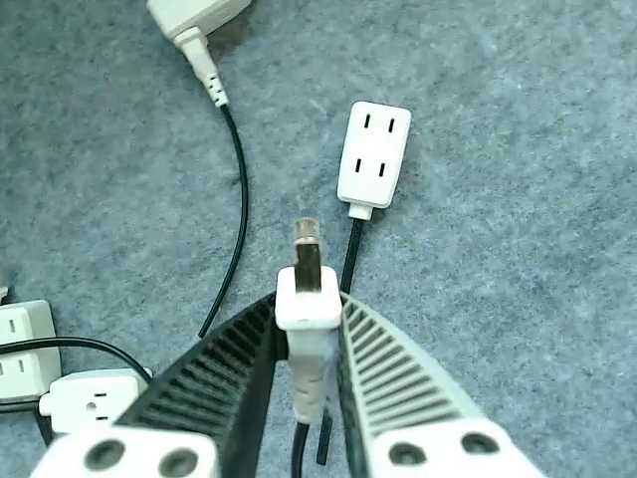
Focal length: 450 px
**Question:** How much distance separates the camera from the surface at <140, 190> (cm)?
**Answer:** 24.9 cm.

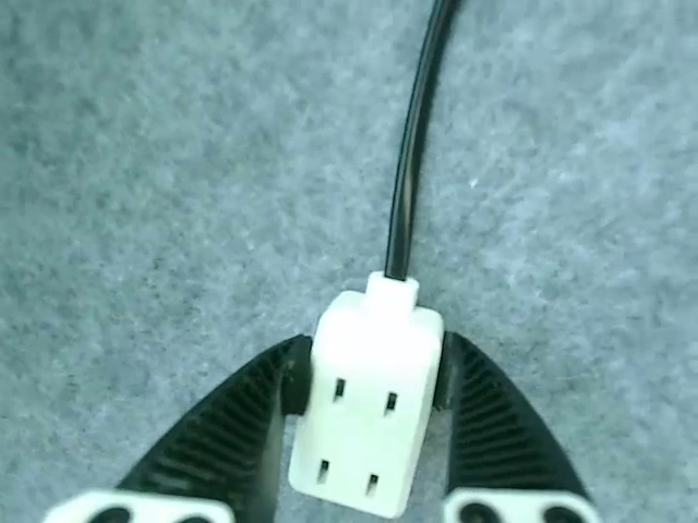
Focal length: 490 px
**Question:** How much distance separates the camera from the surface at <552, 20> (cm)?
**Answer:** 11.7 cm.

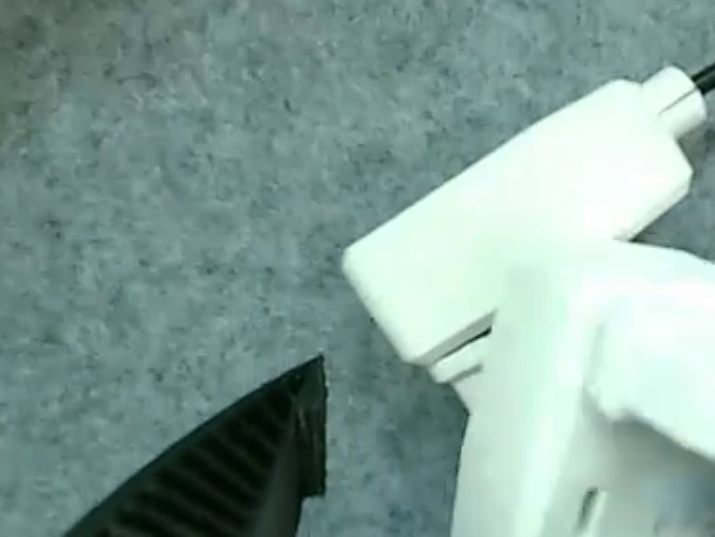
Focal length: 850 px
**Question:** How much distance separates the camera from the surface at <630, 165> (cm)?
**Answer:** 11.4 cm.

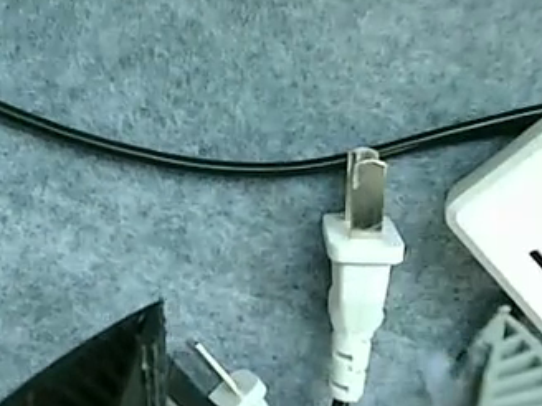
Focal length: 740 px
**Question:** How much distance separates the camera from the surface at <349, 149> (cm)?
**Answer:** 15.8 cm.

